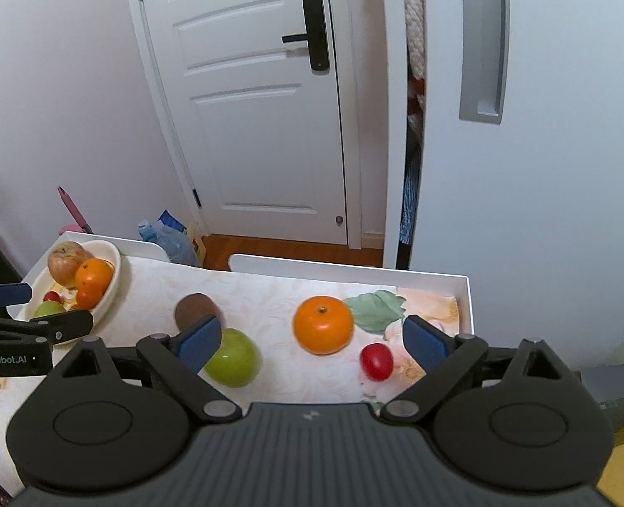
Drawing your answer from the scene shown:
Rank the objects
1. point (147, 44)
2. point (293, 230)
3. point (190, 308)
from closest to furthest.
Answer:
1. point (190, 308)
2. point (147, 44)
3. point (293, 230)

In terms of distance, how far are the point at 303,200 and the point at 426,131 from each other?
111.9 cm

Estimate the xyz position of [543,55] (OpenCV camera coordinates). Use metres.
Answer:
(0.219, -0.183, 0.183)

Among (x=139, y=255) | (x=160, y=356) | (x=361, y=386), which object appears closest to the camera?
(x=160, y=356)

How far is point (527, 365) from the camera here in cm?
6.9

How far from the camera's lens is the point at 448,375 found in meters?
0.068

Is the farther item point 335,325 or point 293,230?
point 293,230

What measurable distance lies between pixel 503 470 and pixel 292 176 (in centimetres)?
132.7

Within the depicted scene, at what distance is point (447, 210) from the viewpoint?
335 millimetres

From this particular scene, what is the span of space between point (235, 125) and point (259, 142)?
4.99 inches

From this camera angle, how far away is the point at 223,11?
84.7cm

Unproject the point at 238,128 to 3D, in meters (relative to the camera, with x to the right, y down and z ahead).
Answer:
(-0.307, -0.518, 1.194)

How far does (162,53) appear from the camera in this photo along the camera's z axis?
991 mm

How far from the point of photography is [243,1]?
0.809 metres

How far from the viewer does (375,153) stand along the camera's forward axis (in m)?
1.139

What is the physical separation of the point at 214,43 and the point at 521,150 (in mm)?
1139

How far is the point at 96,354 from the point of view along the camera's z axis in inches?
2.74

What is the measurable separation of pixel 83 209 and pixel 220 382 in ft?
3.360

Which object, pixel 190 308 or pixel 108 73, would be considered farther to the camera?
pixel 108 73

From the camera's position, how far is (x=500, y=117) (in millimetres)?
243

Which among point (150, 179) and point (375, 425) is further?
point (150, 179)

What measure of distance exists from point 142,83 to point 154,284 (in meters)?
1.148

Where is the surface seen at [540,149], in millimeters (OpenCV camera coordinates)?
(243, -108, 250)
